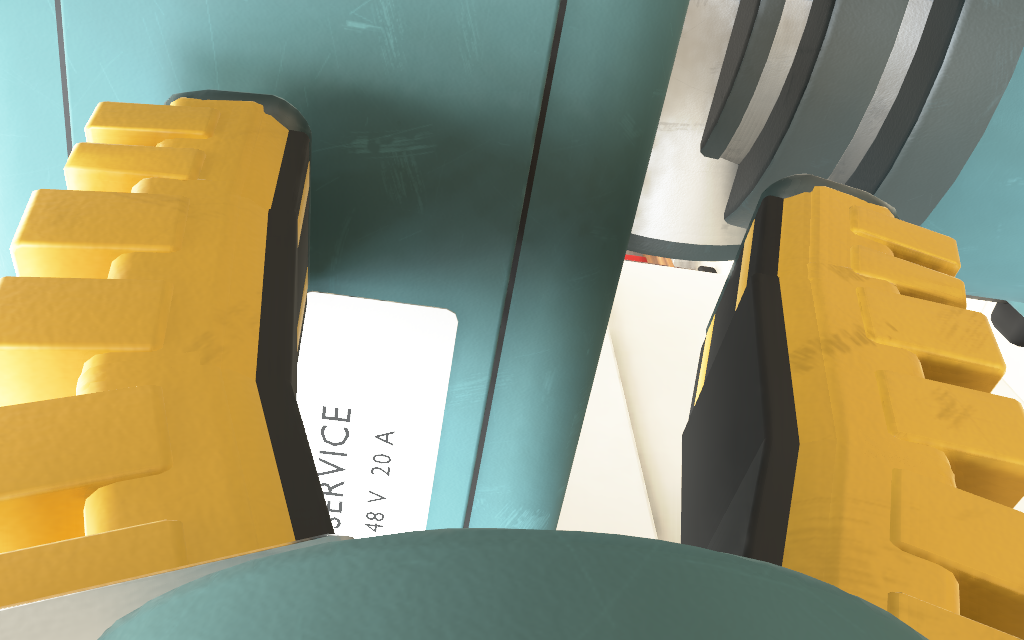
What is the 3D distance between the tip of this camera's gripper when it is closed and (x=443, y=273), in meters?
0.018

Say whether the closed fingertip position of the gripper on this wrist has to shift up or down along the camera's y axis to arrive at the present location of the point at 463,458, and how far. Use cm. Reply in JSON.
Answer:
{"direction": "down", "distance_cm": 2.9}

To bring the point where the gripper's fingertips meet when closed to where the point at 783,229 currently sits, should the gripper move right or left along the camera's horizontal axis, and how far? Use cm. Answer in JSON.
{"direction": "right", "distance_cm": 3.2}

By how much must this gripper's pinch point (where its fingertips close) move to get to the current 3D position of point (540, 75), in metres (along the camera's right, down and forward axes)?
(0.003, -0.027, -0.001)

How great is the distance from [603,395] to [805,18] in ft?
1.918

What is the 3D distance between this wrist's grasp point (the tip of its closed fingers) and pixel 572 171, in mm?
19

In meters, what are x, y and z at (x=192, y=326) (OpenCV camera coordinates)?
(-0.028, 0.001, 0.078)

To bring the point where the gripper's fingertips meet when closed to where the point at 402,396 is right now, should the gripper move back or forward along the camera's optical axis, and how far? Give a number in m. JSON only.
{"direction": "forward", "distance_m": 0.024}

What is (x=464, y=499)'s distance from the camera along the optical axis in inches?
6.04

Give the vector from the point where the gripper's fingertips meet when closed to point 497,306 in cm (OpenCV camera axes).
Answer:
(-0.3, 0.4, 1.7)

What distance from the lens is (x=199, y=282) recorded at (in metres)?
0.082

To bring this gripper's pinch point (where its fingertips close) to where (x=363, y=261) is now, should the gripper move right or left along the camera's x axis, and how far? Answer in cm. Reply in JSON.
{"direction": "left", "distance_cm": 2.3}

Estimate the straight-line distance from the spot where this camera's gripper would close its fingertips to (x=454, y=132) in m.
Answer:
0.022

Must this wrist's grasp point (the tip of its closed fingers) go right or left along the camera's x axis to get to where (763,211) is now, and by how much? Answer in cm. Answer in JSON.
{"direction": "right", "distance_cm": 3.1}

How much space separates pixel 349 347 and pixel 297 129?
39 millimetres

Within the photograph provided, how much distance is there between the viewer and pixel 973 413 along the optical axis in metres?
0.085

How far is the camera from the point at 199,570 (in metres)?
0.059

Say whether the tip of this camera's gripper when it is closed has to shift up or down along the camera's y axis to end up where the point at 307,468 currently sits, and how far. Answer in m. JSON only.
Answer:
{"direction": "down", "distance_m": 0.017}

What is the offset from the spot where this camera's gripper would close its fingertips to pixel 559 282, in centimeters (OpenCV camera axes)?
(0.6, 0.0, 1.7)

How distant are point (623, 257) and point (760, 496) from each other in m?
0.069
